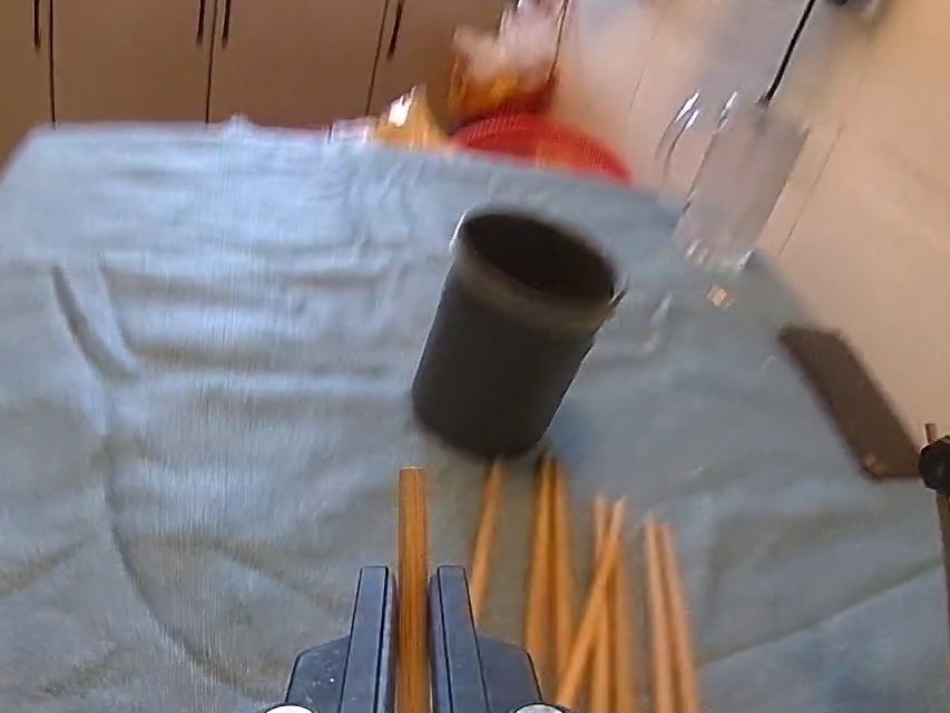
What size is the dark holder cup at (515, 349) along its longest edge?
123 mm
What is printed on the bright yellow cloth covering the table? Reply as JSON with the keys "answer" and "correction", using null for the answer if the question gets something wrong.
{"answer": null, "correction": "The cloth covering the table is a plain greyish blue, not bright yellow."}
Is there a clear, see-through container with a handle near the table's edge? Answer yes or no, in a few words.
Yes, on the right.
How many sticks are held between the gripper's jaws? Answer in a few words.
Just one.
